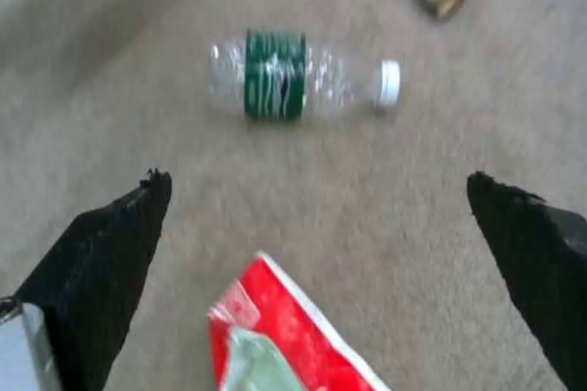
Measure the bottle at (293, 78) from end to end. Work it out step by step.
True size ≈ 18.1 cm
Edge pixels: (210, 70), (399, 89)
Apparent size = √((399 − 210)² + (89 − 70)²) = 190 px
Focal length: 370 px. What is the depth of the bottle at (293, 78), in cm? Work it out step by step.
Distance = focal length × true size ÷ apparent size = 370 × 18.1 ÷ 190 = 35.2 cm
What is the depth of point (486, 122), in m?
0.38
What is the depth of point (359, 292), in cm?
29.5
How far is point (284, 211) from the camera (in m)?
0.33
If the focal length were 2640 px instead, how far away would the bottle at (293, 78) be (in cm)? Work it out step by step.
Distance = focal length × true size ÷ apparent size = 2640 × 18.1 ÷ 190 = 251.5 cm
